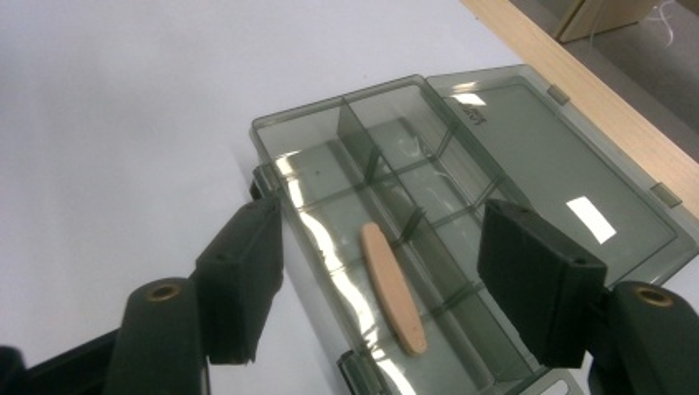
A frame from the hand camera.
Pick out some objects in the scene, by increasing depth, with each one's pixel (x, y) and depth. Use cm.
1. wooden stick: [389, 282]; 20.8 cm
2. transparent plastic compartment box: [419, 158]; 27.1 cm

